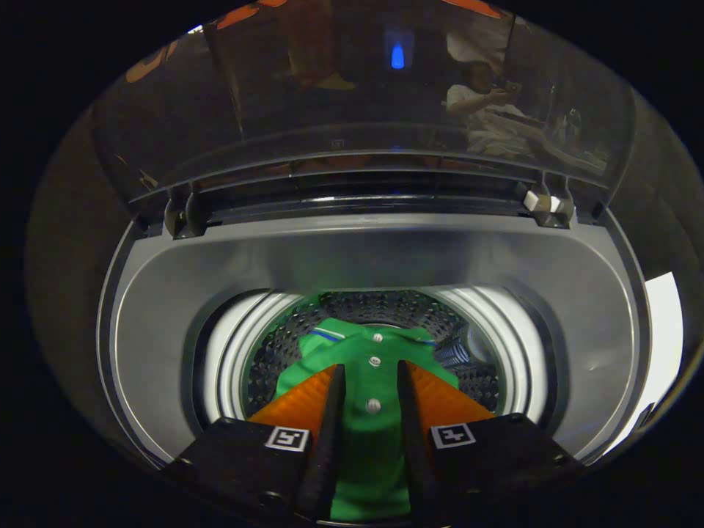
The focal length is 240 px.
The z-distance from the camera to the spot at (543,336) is 0.134 m.
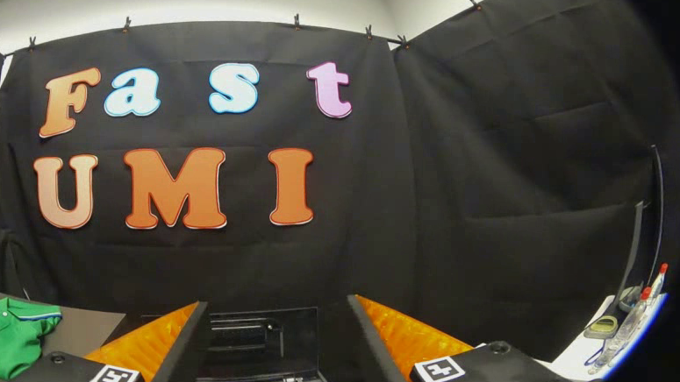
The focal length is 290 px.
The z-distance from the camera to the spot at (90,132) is 0.790 m.
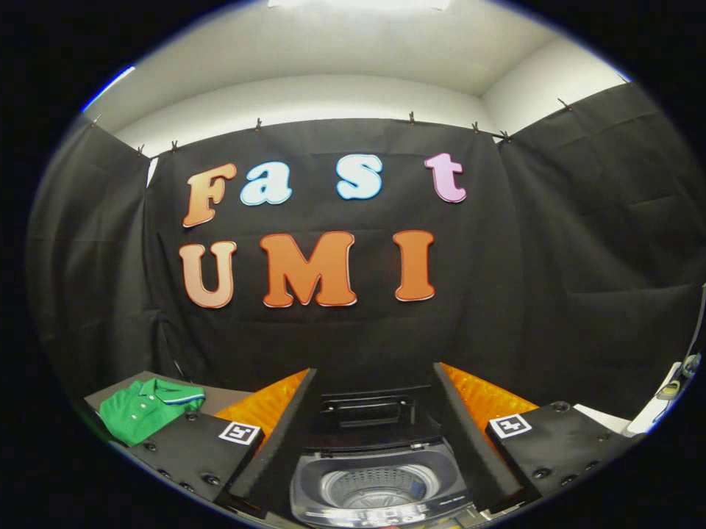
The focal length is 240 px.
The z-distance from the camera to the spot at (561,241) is 0.735 m.
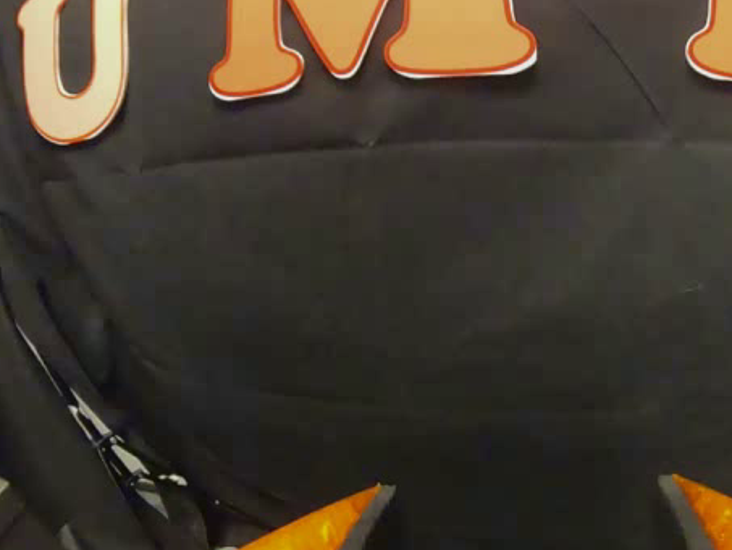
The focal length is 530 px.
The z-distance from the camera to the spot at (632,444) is 0.605 m.
